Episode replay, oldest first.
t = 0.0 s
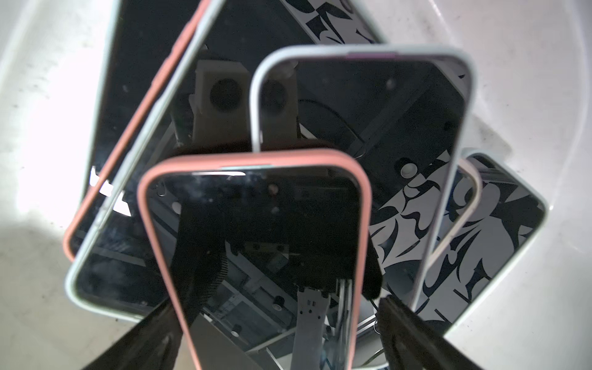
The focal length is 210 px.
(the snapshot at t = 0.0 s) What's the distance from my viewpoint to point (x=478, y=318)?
181 mm.
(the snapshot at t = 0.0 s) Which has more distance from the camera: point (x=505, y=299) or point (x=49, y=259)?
Point (x=505, y=299).
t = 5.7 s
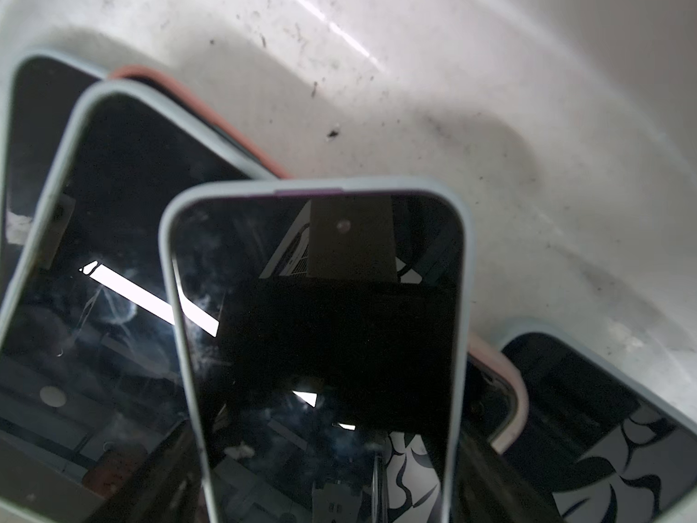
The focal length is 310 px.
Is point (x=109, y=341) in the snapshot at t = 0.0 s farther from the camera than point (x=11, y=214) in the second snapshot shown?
Yes.
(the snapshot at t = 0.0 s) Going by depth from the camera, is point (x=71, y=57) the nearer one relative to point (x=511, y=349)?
Yes.
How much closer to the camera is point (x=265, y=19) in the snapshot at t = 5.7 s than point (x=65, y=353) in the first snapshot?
43 mm.
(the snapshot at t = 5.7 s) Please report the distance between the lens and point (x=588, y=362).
109 mm.
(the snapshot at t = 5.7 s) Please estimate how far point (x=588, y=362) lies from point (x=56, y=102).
179 mm.
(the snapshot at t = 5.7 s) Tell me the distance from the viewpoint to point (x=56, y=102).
80 mm.
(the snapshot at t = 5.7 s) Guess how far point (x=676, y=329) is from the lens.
122 mm.
